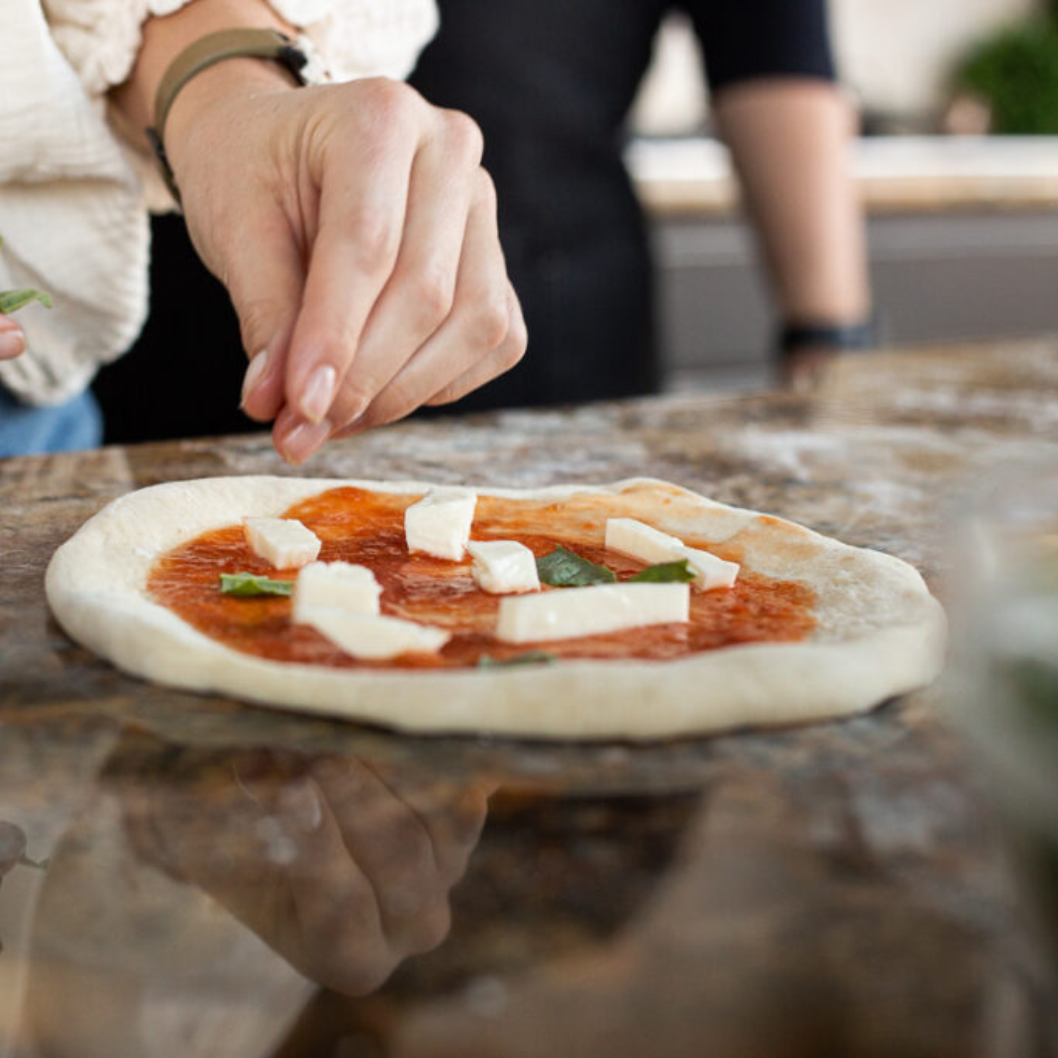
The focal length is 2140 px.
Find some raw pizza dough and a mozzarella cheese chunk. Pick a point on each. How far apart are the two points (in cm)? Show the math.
Raw pizza dough: at (522, 699), depth ≈ 55.8 cm
Mozzarella cheese chunk: at (589, 611), depth ≈ 61.3 cm
Gap across the image ≈ 3.0 cm
Depth gap = 61.3 − 55.8 = 5.5 cm
Straight-line distance = √(gap across the image² + depth gap²) = √(3.0² + 5.5²) = 6.3 cm
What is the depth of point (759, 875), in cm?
49.7
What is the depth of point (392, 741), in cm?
56.1
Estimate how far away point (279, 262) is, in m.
0.730
